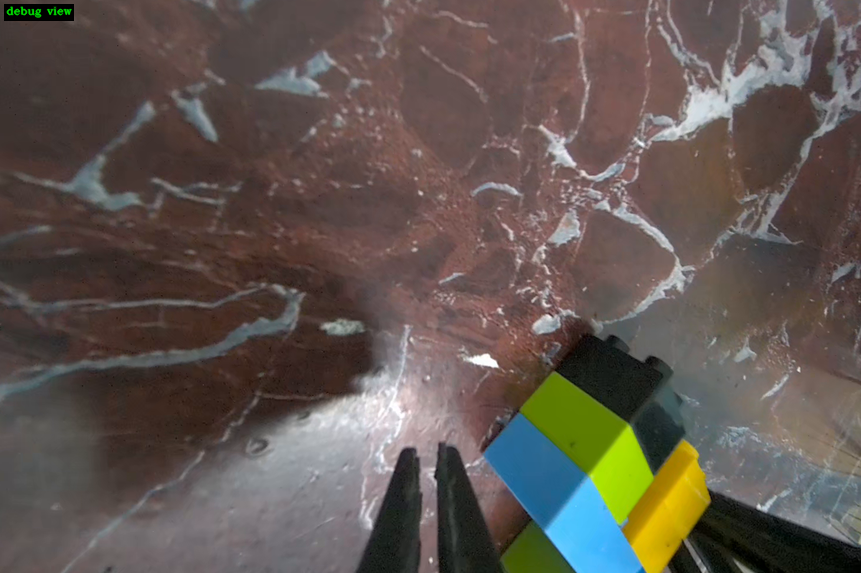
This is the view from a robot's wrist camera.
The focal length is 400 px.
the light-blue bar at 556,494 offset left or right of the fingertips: Right: 0.039 metres.
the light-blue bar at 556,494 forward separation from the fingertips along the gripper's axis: 0.011 metres.
